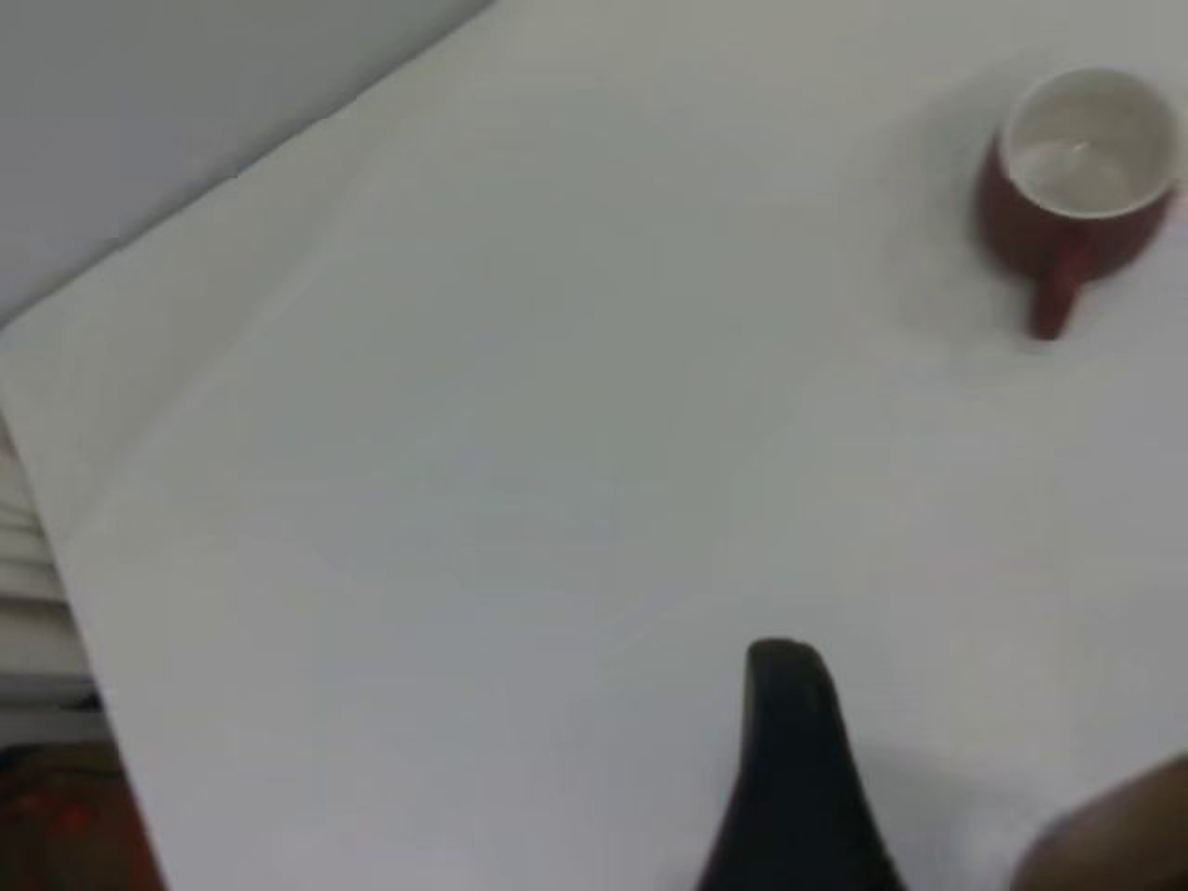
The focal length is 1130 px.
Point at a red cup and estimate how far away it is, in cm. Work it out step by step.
Position in the image: (1079, 175)
Edges: (1006, 125), (1137, 254)
Size in pixels = √((1137 - 1006)² + (254 - 125)²) = 184 px
Physical size ≈ 9.1 cm
Distance from the camera = focal length × physical size / size in pixels = 1130 × 9.1 / 184 = 55.9 cm
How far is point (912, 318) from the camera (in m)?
0.62
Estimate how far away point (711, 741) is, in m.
0.10
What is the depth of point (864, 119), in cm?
64.1
